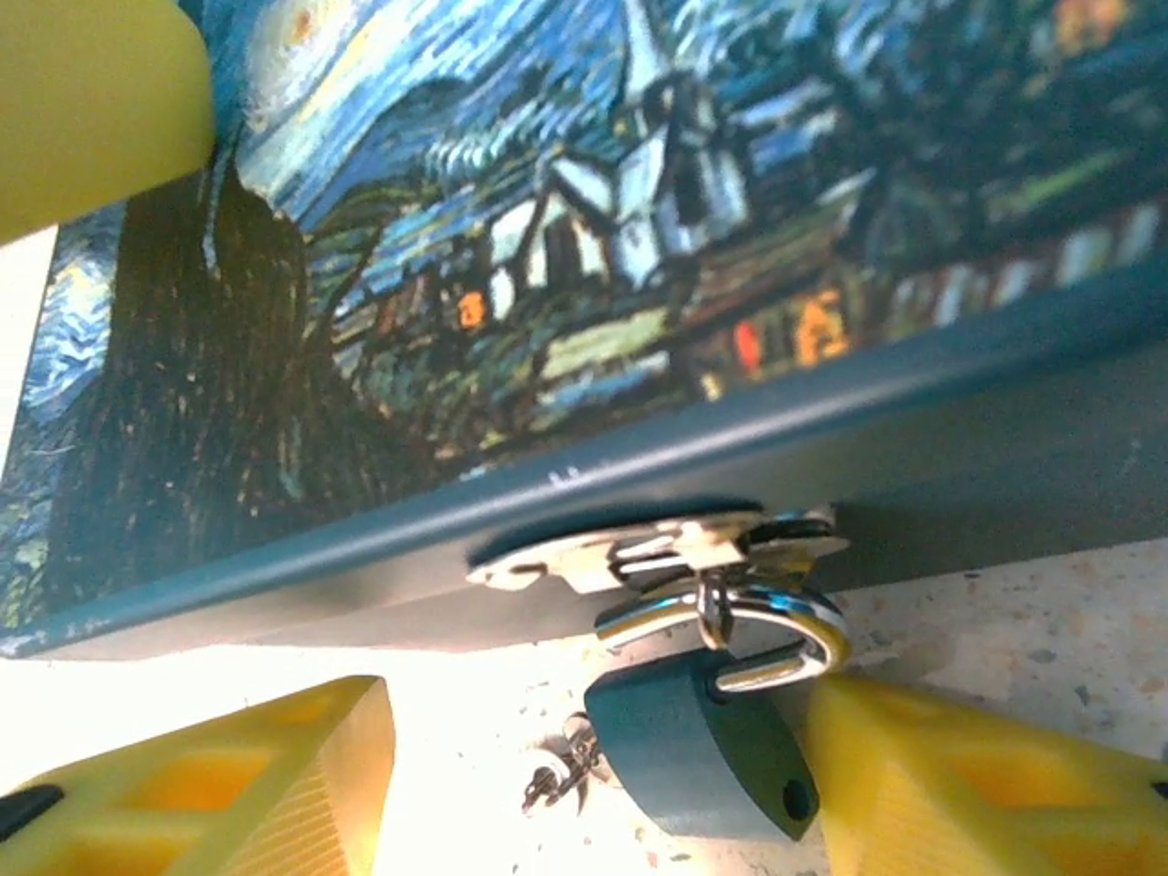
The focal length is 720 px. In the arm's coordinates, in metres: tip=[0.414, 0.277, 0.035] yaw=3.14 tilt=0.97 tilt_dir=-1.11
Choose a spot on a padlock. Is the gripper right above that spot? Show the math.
Padlock: pixel (712, 765)
Spot straight below the gripper: (607, 710)
Gap right in the picture ≈ 0.014 m
Gap up in the picture ≈ -0.007 m
Picture right, in the arm's axes = (cos(yaw), sin(yaw)) = (cos(3.14), sin(3.14)) = (-1.000, 0.002)
Picture up, in the arm's axes = (-sin(yaw), cos(yaw)) = (-0.002, -1.000)
Move = gap right · picture right + gap up · picture up = 0.014 · (-1.000, 0.002) + (-0.007) · (-0.002, -1.000) = (-0.014, 0.007) m
Goal = tip + move = (0.414, 0.277) + (-0.014, 0.007) = (0.400, 0.284) m
Length of the move = √((-0.014)² + 0.007²) = 0.016 m
Lined up (within 0.02 m)? 0.016 < 0.02, so yes
